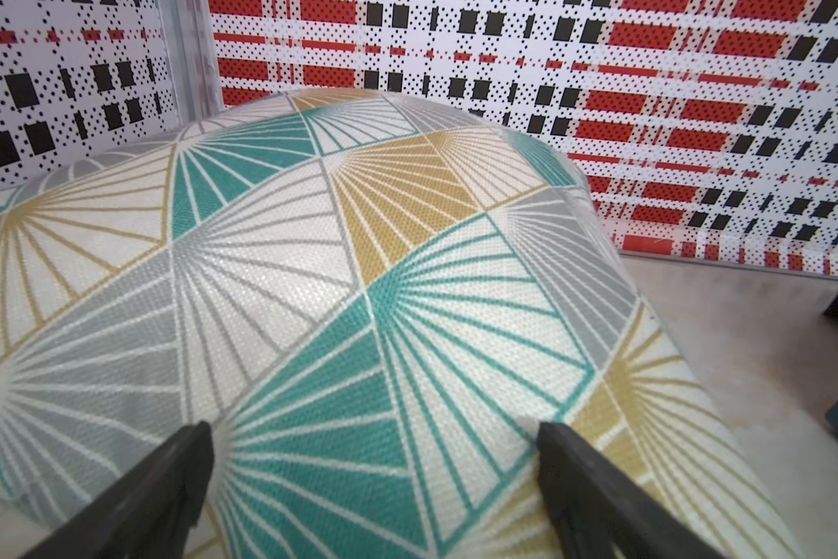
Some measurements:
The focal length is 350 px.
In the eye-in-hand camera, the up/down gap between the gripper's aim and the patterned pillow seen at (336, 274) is 2 centimeters up.
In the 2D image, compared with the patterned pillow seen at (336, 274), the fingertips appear lower.
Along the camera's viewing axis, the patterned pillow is 13 centimeters out.
